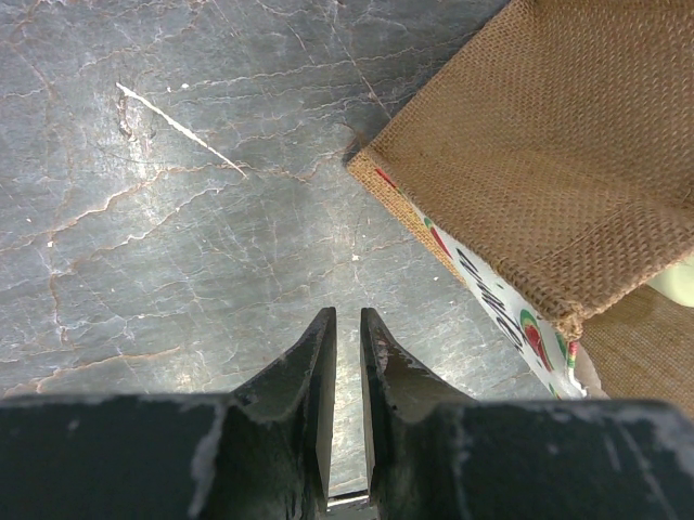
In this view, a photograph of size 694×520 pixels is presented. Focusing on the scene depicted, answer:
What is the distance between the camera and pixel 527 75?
0.198 meters

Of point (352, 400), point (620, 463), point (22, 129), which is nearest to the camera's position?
point (620, 463)

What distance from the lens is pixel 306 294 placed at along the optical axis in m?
0.261

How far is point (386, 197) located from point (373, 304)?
77 millimetres

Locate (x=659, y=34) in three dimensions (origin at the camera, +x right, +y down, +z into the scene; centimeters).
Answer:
(11.0, -8.1, 15.0)

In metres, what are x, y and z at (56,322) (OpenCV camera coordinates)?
(-0.162, 0.034, 0.228)

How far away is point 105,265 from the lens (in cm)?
22.0

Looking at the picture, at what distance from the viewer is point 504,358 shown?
1.118 ft

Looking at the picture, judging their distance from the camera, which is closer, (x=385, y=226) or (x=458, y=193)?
(x=458, y=193)

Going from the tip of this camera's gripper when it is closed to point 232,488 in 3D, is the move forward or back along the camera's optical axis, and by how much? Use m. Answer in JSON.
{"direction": "back", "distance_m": 0.114}

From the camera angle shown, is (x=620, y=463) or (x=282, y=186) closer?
(x=620, y=463)

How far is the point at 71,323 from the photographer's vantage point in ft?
0.756

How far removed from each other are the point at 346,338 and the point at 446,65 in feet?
0.580

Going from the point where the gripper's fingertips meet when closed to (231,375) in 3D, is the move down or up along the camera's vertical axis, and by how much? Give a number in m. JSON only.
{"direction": "down", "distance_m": 0.057}

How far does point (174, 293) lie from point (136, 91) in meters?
0.107

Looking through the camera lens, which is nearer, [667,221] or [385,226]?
[667,221]

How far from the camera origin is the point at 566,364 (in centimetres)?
11.6

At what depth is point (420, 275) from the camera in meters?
0.278

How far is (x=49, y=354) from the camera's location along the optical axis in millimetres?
236

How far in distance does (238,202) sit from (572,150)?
0.158m

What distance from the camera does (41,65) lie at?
0.173m

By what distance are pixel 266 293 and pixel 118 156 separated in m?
0.106

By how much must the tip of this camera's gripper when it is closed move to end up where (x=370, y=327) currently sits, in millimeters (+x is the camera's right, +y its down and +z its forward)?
(7, 0, -30)

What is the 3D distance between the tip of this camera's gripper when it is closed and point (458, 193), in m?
0.065

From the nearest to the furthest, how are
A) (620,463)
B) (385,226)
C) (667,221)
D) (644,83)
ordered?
(620,463)
(667,221)
(644,83)
(385,226)

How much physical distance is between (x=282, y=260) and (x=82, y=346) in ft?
0.405

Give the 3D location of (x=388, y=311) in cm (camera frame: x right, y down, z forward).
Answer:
(2.4, 3.5, 28.5)
